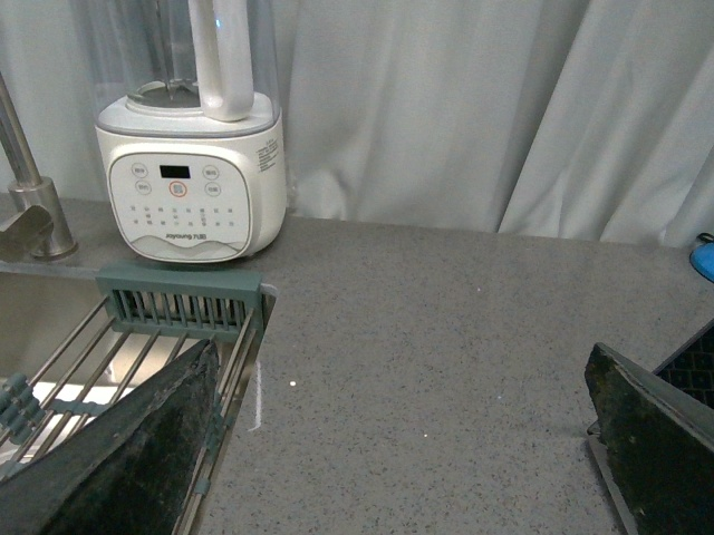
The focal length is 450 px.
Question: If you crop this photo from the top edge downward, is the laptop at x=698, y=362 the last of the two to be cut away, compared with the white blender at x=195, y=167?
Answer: yes

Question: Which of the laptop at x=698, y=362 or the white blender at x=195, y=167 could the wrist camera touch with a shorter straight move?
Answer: the laptop

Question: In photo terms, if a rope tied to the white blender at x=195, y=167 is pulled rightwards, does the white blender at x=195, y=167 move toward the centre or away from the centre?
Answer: toward the centre

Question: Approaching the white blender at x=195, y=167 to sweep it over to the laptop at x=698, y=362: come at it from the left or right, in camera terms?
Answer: left

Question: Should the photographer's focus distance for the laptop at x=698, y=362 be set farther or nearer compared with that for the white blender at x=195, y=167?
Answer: nearer

